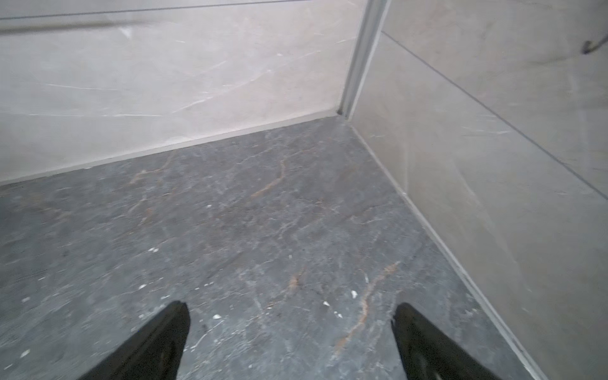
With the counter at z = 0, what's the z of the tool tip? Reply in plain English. The drop is 24.7 cm.
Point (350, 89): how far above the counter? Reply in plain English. It's 5.3 cm up.
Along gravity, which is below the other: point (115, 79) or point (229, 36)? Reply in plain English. Point (115, 79) is lower.
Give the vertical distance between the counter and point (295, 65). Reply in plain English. It's 11.6 cm up.
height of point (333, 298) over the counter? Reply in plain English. Its height is 0.0 cm.
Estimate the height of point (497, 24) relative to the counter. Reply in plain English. It's 25.7 cm up.
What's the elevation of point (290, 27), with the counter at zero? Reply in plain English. Its height is 18.4 cm.
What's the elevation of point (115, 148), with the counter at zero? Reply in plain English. Its height is 0.0 cm.
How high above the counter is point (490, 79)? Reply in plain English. It's 20.8 cm up.
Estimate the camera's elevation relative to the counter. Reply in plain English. It's 35.3 cm up.
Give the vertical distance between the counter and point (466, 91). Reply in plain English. It's 18.1 cm up.
